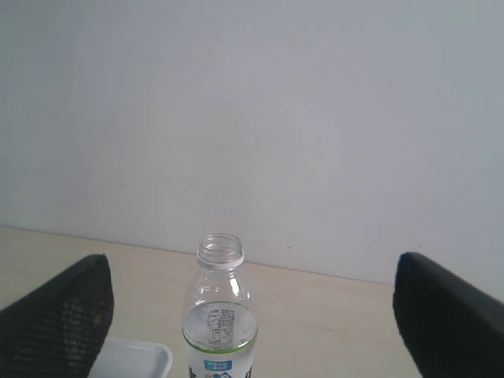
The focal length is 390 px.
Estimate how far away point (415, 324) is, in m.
0.098
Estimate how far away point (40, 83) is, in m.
0.660
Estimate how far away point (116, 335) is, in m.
0.536
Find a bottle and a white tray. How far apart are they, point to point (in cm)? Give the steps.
Bottle: at (219, 323), depth ≈ 33.6 cm
White tray: at (123, 358), depth ≈ 49.2 cm
Offset across the image ≈ 16.9 cm
Depth offset = 49.2 - 33.6 = 15.6 cm
Total distance = √(offset across the image² + depth offset²) = √(16.9² + 15.6²) = 23.0 cm
